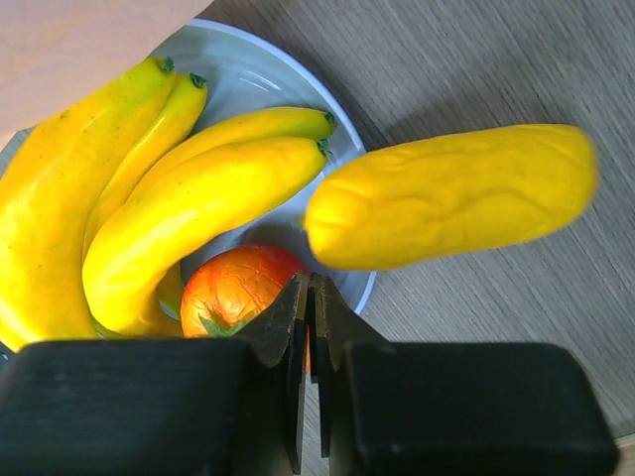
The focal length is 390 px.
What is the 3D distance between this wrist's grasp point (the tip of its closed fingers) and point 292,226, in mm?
79

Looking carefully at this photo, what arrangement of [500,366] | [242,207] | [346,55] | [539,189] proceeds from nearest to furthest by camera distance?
[500,366], [539,189], [242,207], [346,55]

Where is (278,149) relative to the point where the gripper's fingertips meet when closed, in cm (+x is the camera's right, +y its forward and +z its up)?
(-1.3, 0.4, 5.3)

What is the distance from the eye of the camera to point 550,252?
0.198 m

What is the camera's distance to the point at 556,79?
0.169 metres

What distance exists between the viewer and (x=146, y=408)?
3.1 cm

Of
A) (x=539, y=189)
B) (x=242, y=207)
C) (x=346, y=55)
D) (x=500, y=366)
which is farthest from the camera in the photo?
(x=346, y=55)

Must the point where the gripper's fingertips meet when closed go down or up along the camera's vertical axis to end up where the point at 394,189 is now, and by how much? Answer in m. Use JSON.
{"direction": "up", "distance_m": 0.035}

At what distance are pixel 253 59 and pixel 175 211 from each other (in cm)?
8.2

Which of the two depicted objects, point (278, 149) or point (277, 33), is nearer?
point (278, 149)

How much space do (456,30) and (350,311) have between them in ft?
0.463

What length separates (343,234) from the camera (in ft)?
0.454

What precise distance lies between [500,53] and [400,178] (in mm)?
85

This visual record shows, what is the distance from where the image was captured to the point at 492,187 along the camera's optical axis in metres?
0.139

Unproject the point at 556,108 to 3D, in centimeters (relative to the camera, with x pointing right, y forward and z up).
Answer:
(10.7, 17.3, 5.8)

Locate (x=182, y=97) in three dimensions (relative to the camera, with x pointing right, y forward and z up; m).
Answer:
(-0.062, 0.175, 0.064)

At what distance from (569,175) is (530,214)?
0.020 m

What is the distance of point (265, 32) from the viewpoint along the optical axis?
0.625ft

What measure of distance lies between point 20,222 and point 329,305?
15.1cm

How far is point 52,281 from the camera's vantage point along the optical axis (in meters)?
0.191

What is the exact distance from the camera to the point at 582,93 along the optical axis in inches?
6.64

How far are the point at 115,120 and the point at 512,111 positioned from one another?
0.578ft

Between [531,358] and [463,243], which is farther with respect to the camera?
[463,243]

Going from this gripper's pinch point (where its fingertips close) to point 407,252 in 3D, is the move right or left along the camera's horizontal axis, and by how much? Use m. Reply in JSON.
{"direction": "right", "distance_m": 0.035}

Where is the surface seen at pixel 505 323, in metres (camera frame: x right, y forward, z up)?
(0.106, 0.219, -0.049)

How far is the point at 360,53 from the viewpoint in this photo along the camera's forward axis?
184mm
